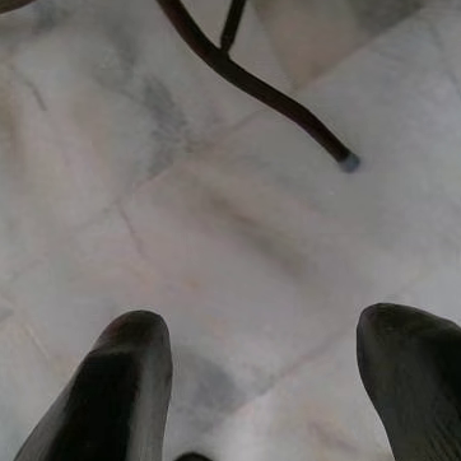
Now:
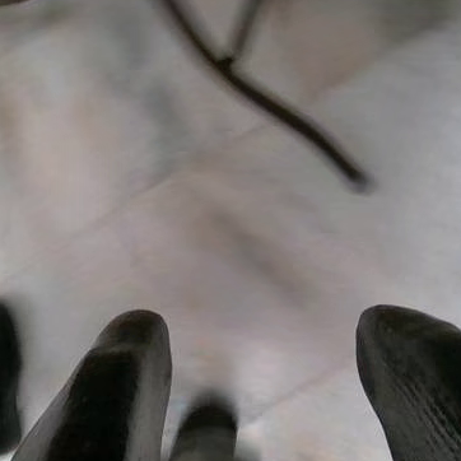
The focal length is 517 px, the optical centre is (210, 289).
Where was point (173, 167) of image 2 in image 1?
[171, 157]
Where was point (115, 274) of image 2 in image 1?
[121, 261]
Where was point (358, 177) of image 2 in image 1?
[346, 157]
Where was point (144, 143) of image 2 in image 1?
[141, 136]
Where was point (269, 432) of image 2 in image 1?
[279, 403]
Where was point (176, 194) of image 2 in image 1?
[175, 182]
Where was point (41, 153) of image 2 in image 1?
[43, 151]
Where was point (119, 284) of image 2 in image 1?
[125, 271]
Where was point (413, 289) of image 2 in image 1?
[406, 259]
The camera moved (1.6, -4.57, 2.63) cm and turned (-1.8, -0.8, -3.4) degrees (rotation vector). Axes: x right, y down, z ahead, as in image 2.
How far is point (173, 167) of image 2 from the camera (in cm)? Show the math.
Same point in image 1: (171, 157)
Lens distortion: small
Corrected for the turn = (171, 157) rotated by (1.8, 0.8, 3.4) degrees = (186, 138)
Shift in y = 138 - 167 = -29 px
Pixels from centre = 138 - 289 = -151 px
Depth = (focal length · move down - pixels from centre · move ahead) / shift = (517 · (-4.57) - (-151) · 2.63) / (-29) = (-2362.69 - (-397.13)) / (-29) = -1965.56 / (-29) = 67.8 cm
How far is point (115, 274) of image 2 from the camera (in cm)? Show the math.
Same point in image 1: (121, 261)
Lens distortion: small
Corrected for the turn = (121, 261) rotated by (1.8, 0.8, 3.4) degrees = (131, 240)
Shift in y = 240 - 274 = -34 px
Pixels from centre = 240 - 289 = -49 px
Depth = (focal length · move down - pixels from centre · move ahead) / shift = (517 · (-4.57) - (-49) · 2.63) / (-34) = (-2362.69 - (-128.87)) / (-34) = -2233.82 / (-34) = 65.7 cm
